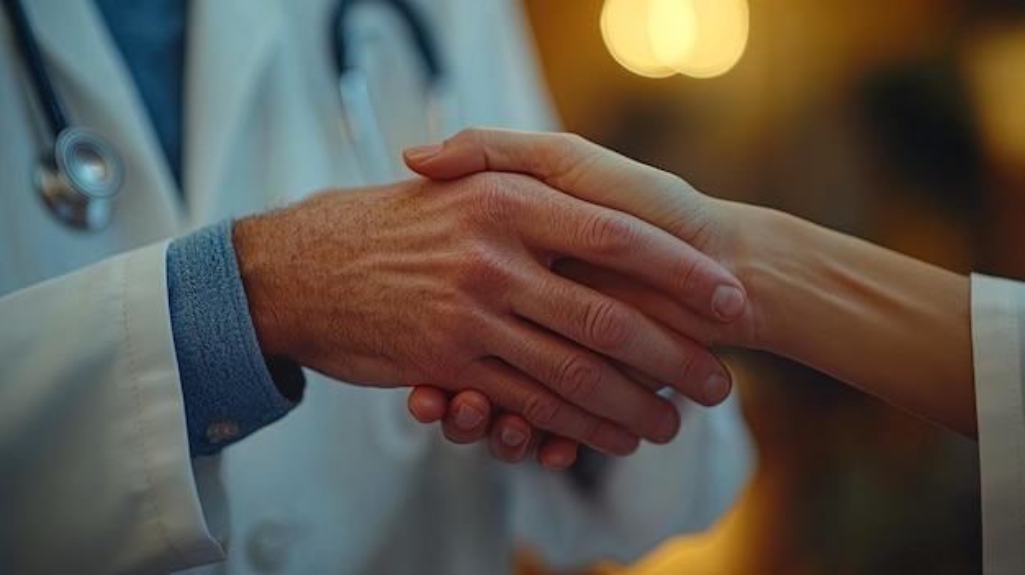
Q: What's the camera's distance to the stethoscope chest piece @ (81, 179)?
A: 25.1 inches.
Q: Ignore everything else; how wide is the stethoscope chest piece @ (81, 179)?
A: 1.7 inches.
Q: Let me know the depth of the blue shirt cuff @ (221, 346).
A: 23.2 inches.
